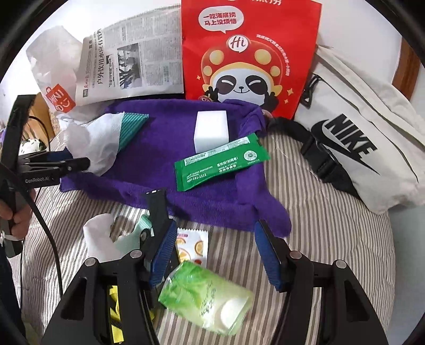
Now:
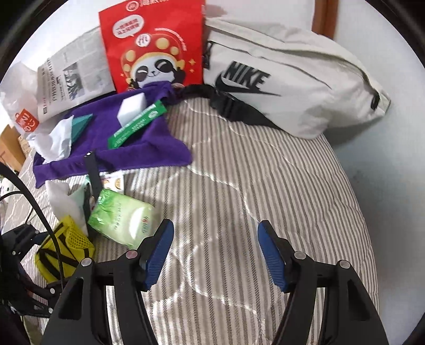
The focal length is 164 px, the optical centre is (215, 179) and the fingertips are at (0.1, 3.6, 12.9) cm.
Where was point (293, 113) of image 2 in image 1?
[381, 193]
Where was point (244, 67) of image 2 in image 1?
[353, 127]
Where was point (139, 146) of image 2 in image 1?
[239, 208]
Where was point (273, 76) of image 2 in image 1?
[378, 150]
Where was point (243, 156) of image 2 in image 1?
[334, 232]
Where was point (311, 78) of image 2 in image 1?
[408, 167]
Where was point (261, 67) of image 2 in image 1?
[369, 134]
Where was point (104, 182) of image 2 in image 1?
[178, 241]
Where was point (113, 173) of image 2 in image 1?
[191, 230]
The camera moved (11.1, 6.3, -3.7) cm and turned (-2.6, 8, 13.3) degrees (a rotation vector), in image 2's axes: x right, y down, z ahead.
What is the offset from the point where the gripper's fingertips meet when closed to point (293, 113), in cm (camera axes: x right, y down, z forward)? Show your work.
Same point in image 1: (381, 193)
Lens distortion: too large to triangulate
Depth ≈ 23.0 cm
Right of the camera ≈ 12.6 cm
Down from the camera ≈ -10.8 cm
From the fingertips = (right, down, depth) − fingertips = (12.6, -10.8, 23.0) − (0.1, 3.6, 12.9) = (12.5, -14.4, 10.1) cm
Between the fingers? no
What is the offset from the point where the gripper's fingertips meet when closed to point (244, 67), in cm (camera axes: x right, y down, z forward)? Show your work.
Same point in image 1: (353, 127)
Lens distortion: too large to triangulate
Depth ≈ 23.4 cm
Right of the camera ≈ 5.0 cm
Down from the camera ≈ -19.8 cm
From the fingertips = (right, down, depth) − fingertips = (5.0, -19.8, 23.4) − (0.1, 3.6, 12.9) = (4.9, -23.4, 10.5) cm
Between the fingers? no
